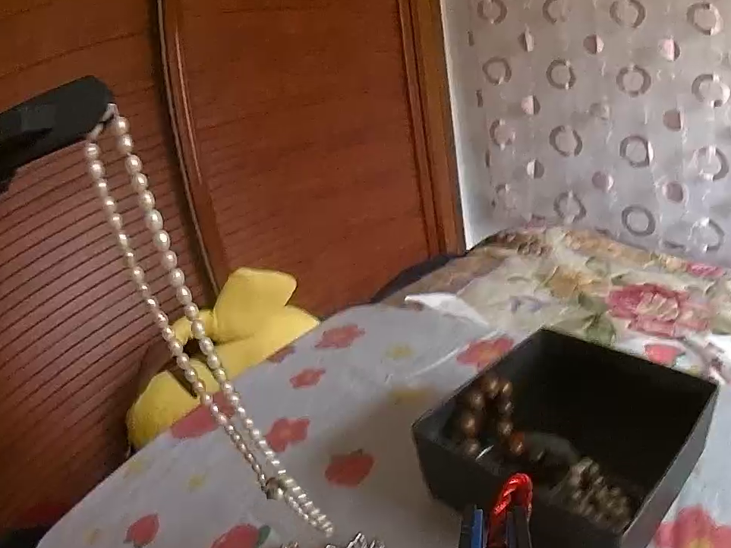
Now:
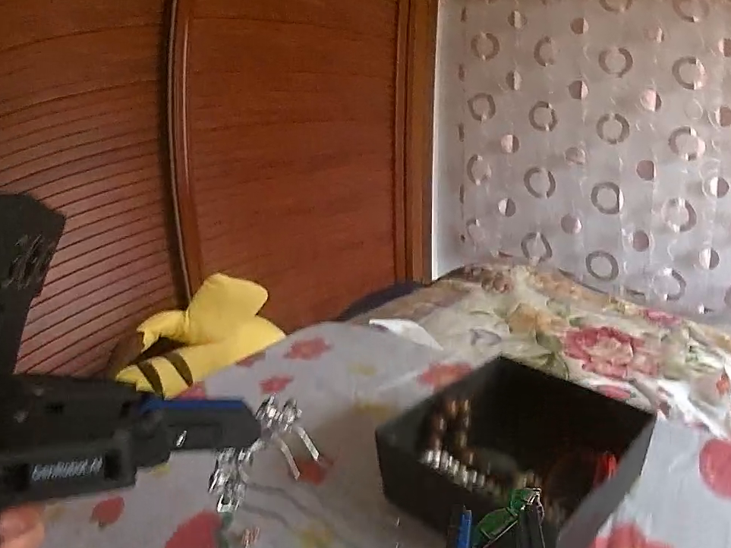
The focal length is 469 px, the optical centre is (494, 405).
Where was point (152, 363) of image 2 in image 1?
[183, 366]
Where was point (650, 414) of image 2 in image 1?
[708, 379]
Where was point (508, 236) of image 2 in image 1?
[539, 198]
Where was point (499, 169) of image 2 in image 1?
[523, 132]
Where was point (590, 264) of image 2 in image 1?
[625, 220]
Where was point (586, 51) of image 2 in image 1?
[596, 5]
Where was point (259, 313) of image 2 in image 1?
[290, 303]
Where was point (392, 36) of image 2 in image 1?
[394, 9]
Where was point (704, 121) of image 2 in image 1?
[725, 66]
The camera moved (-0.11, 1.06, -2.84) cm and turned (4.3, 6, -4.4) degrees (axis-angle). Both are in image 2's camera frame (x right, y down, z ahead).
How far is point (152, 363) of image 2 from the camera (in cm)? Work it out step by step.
In image 1: (183, 366)
Lens distortion: too large to triangulate
Depth by eye: about 59.2 cm
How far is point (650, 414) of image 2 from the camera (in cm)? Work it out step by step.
In image 1: (708, 379)
Lens distortion: too large to triangulate
Depth by eye: about 28.9 cm
